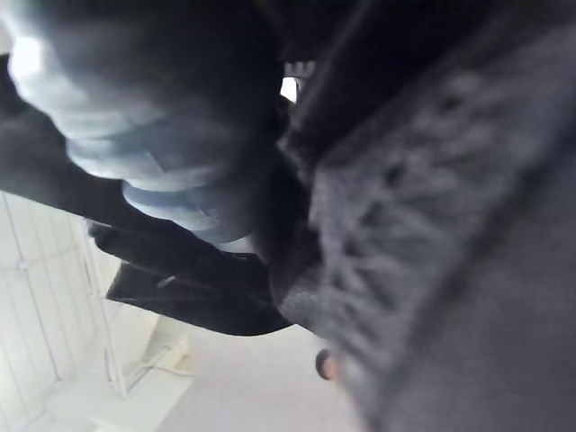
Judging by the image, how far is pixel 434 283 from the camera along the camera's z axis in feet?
0.117

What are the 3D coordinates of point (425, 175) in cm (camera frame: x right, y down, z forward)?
(2.1, -0.7, 3.9)

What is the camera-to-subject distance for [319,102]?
0.053m

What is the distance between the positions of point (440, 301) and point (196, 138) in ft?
0.168

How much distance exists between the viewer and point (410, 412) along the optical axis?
0.110 feet

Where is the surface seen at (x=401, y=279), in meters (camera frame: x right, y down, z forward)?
(0.017, 0.008, 0.039)

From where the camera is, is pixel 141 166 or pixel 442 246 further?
pixel 141 166

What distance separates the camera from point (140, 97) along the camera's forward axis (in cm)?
5.0

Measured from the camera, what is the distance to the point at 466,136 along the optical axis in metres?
0.037

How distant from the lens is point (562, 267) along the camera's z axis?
0.038m

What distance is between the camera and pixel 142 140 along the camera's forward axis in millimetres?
57

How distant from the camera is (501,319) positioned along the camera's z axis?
42 mm

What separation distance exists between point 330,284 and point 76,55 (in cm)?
5.7

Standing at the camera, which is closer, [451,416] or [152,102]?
[451,416]

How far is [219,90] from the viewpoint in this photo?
0.052m

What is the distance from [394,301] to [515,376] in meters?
0.015

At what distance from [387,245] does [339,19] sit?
3.9 centimetres

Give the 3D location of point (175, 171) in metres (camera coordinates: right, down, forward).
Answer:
(-0.023, -0.012, 0.060)

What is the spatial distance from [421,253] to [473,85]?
2.3cm

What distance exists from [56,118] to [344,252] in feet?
0.197
